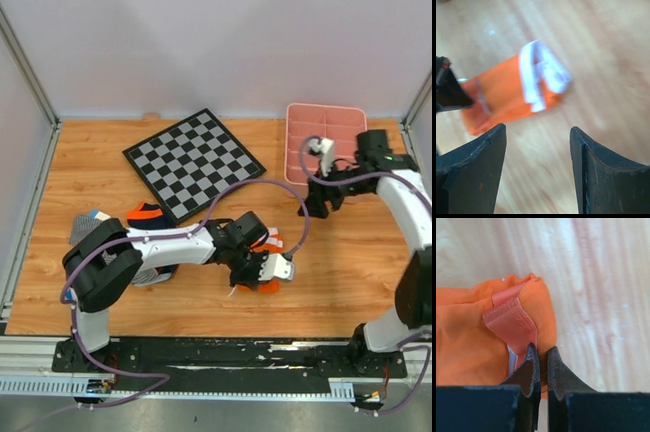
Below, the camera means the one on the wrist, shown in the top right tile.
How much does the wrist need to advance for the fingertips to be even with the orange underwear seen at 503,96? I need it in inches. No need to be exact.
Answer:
5 inches
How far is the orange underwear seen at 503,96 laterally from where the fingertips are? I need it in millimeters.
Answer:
63 millimeters to the left
